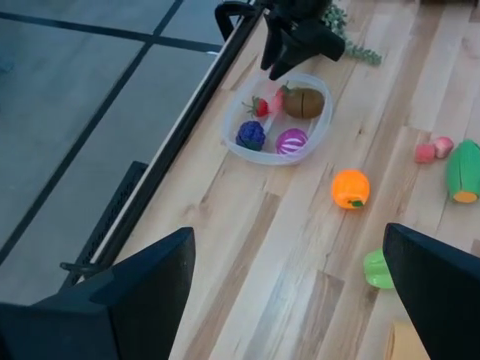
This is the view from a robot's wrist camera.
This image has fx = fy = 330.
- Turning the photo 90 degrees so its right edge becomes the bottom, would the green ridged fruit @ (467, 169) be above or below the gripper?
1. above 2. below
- 2.
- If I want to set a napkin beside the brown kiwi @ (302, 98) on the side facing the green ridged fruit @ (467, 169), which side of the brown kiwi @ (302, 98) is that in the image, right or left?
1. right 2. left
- 1.
